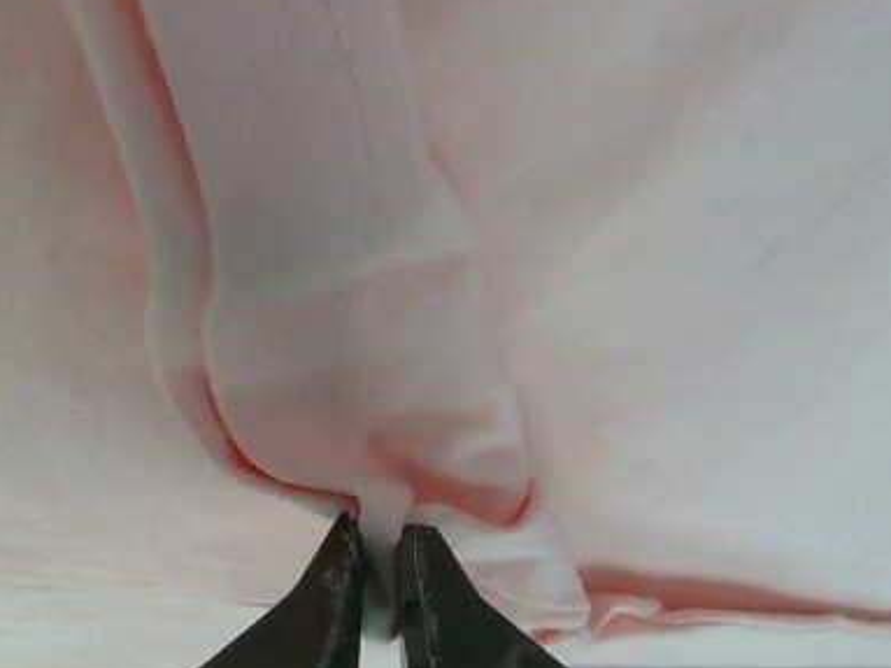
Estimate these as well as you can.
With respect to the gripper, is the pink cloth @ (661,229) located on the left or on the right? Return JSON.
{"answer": "right"}
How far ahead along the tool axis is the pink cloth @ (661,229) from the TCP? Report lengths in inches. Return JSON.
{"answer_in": 1.5}
